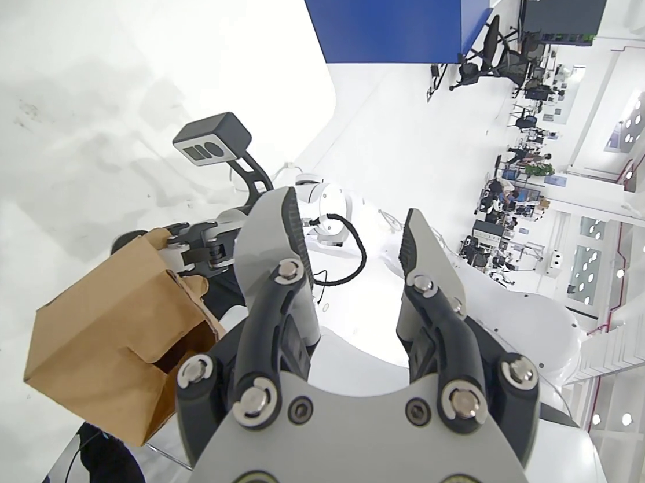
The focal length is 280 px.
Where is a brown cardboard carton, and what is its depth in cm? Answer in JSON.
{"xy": [111, 343], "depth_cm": 13.6}
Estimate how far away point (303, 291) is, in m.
0.087
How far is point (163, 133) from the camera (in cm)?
34.2
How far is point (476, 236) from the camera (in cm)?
604.5
